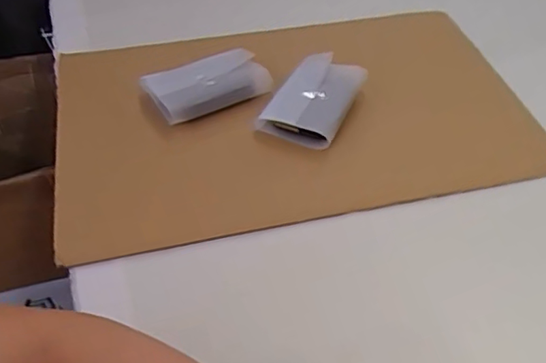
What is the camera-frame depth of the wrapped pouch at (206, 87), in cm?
67.2
